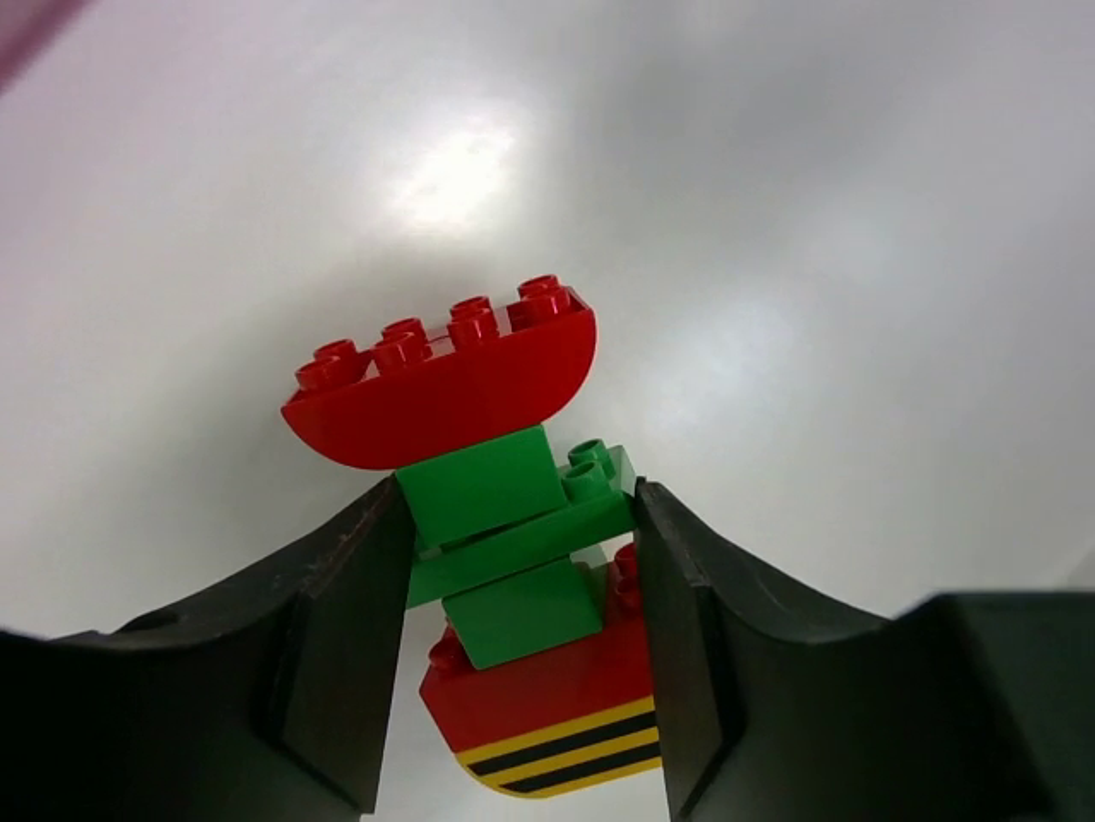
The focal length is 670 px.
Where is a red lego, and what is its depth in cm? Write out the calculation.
Pixel: (423, 394)
Endpoints: (292, 428), (594, 332)
Apparent size = √((594 − 292)² + (428 − 332)²) = 317 px
Actual size ≈ 6.1 cm
Distance from the camera = focal length × actual size ÷ apparent size = 670 × 6.1 ÷ 317 = 12.9 cm
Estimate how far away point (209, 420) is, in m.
0.178
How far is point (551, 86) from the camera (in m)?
0.178
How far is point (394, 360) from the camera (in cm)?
13.0
